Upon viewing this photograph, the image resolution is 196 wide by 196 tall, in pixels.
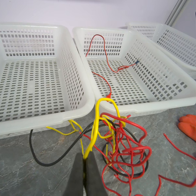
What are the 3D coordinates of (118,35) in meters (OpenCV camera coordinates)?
(0.079, -0.234, 0.452)

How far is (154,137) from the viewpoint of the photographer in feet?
0.997

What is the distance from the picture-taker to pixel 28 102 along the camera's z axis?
0.876 feet

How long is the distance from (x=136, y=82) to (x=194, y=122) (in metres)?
0.189

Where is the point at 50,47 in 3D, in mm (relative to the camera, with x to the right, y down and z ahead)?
(-175, -173, 381)

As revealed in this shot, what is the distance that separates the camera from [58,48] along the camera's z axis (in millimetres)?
390

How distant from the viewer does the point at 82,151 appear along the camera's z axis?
23.3cm

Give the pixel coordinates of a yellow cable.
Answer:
[96, 120]

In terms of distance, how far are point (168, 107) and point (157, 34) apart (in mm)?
562

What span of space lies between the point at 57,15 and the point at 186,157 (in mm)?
574

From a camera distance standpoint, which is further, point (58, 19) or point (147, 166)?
point (58, 19)

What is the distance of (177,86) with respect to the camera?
0.328 metres

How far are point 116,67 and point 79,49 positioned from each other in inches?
8.07

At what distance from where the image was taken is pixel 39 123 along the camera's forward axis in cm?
14.4

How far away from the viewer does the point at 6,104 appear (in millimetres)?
247

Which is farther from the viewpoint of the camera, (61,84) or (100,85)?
(100,85)

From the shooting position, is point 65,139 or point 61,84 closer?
point 65,139

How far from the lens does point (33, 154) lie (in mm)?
207
